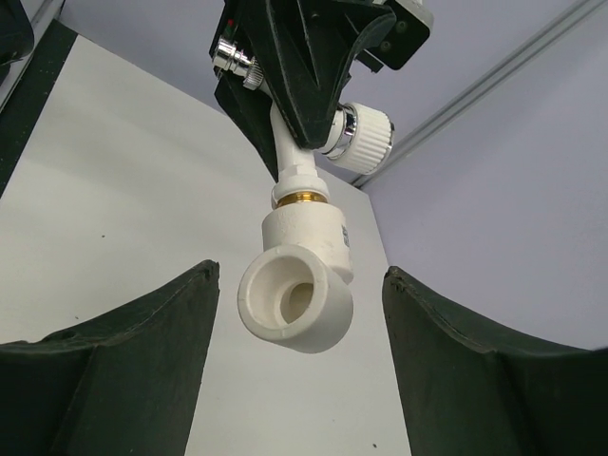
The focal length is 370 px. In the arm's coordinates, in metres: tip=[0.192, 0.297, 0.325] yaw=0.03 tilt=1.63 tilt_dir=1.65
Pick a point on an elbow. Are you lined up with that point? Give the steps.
Elbow: at (296, 285)
Where the gripper would land if lowered vertically: (298, 272)
Gap right in the picture ≈ -0.002 m
Gap up in the picture ≈ -0.008 m
Picture right, in the arm's axes = (cos(yaw), sin(yaw)) = (cos(0.03), sin(0.03)) = (1.000, 0.030)
Picture up, in the arm's axes = (-sin(yaw), cos(yaw)) = (-0.030, 1.000)
Move = gap right · picture right + gap up · picture up = -0.002 · (1.000, 0.030) + (-0.008) · (-0.030, 1.000) = (-0.002, -0.008) m
Goal = tip + move = (0.192, 0.297) + (-0.002, -0.008) = (0.190, 0.289) m
Length of the move = √((-0.002)² + (-0.008)²) = 0.008 m
Lined up (within 0.02 m)? 0.008 < 0.02, so yes
